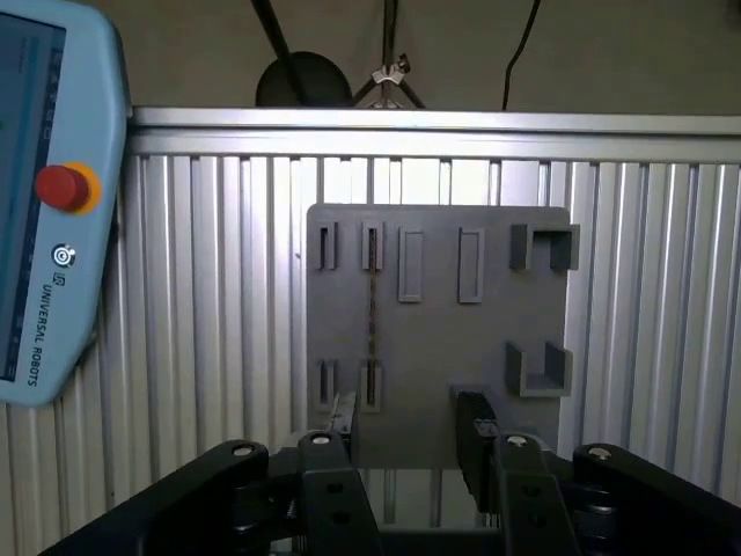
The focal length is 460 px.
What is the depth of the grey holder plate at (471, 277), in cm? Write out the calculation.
Real size ~ 21.3 cm
Edges: (442, 207), (442, 467)
Size in pixels = 467 - 207 = 260 px
Distance = focal length * real size / size in pixels = 460 * 21.3 / 260 = 37.7 cm
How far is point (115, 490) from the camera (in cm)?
38.5
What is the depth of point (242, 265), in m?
0.37
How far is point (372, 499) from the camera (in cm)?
38.8
